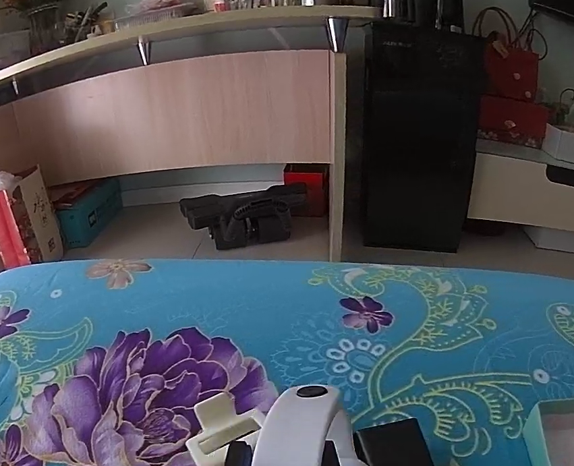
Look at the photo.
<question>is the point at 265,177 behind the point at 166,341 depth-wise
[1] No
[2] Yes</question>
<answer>2</answer>
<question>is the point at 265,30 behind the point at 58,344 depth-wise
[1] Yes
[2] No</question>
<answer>1</answer>
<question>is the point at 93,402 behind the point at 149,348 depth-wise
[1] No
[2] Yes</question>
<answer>1</answer>
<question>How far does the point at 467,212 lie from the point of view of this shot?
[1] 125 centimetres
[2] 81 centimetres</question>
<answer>1</answer>
